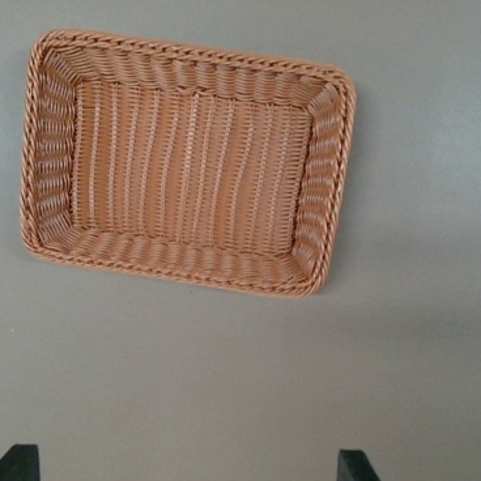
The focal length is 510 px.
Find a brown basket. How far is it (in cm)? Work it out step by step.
Position in the image: (183, 162)
Endpoints: (24, 141), (341, 185)
Apparent size = √((341 − 24)² + (185 − 141)²) = 320 px
Real size ≈ 34.4 cm
Distance = focal length × real size / apparent size = 510 × 34.4 / 320 = 54.8 cm
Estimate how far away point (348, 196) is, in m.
0.598
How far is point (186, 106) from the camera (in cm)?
58.4
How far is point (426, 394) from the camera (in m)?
0.637
